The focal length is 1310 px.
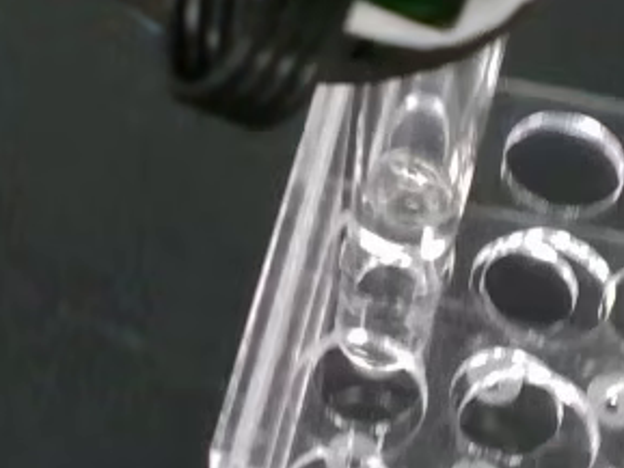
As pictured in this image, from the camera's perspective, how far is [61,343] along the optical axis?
0.267 metres

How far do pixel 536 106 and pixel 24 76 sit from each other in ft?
0.454

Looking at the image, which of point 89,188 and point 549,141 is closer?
point 549,141

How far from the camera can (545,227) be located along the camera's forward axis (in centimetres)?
21.1

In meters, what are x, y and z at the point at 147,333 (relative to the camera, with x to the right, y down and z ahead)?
(-0.034, 0.020, 0.269)

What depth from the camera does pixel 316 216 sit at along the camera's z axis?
0.643 feet

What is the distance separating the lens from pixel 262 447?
188mm

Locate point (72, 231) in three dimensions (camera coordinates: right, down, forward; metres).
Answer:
(-0.051, 0.000, 0.283)

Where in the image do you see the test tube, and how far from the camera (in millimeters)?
(417, 160), 187 millimeters

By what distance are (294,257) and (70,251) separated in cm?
10.1

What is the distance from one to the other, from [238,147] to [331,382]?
99mm

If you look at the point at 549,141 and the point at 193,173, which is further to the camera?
the point at 193,173

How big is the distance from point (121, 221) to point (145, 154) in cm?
1.9

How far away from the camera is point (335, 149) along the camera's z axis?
19.6cm

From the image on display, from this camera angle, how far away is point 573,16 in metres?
0.331

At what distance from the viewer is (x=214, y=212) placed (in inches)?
11.34

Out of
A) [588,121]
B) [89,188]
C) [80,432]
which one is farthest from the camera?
[89,188]

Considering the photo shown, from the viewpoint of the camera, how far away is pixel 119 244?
0.282m
